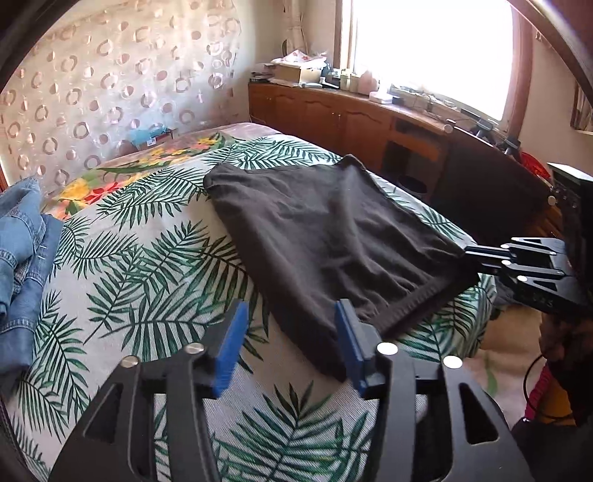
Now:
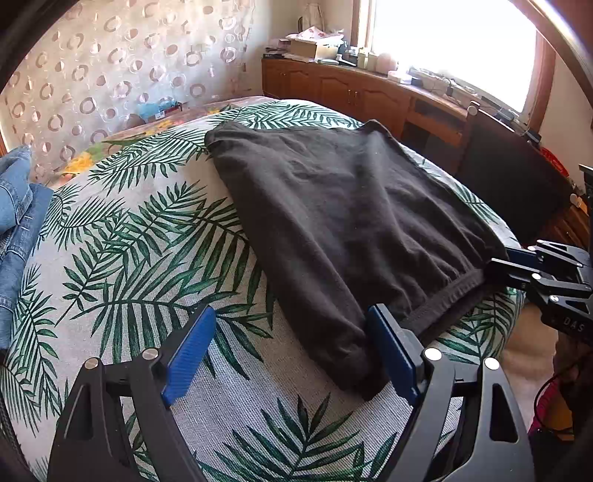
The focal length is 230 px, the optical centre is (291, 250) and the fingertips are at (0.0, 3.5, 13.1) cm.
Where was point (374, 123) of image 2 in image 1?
[350, 158]
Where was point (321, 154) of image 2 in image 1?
[302, 193]
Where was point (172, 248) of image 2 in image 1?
[186, 279]
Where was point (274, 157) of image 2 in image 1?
[262, 199]
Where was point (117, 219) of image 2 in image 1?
[133, 253]
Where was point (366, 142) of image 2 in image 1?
[341, 178]
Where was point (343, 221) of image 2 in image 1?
[319, 252]
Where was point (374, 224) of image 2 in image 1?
[343, 253]
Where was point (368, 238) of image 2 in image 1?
[338, 265]
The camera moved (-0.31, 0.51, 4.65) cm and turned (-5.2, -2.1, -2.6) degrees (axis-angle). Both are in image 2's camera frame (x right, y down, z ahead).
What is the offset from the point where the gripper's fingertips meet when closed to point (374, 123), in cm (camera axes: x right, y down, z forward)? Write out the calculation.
In image 1: (350, 158)
Lens distortion: too large to triangulate
Estimated depth ≈ 24.2 cm
Right of the camera ≈ 10.4 cm
Down from the camera ≈ -15.9 cm
Offset = (right, down, depth) - fingertips = (10.4, -15.9, 24.2) - (0.0, 3.5, 13.1) = (10.4, -19.4, 11.1) cm
Between the fingers? no
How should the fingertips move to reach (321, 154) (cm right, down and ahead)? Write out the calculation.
In image 1: (302, 193)
Lens distortion: too large to triangulate
Estimated depth ≈ 20.7 cm
Right of the camera ≈ 2.9 cm
Down from the camera ≈ -9.2 cm
Offset = (right, down, depth) - fingertips = (2.9, -9.2, 20.7) - (0.0, 3.5, 13.1) = (2.9, -12.7, 7.6) cm
Between the fingers? no
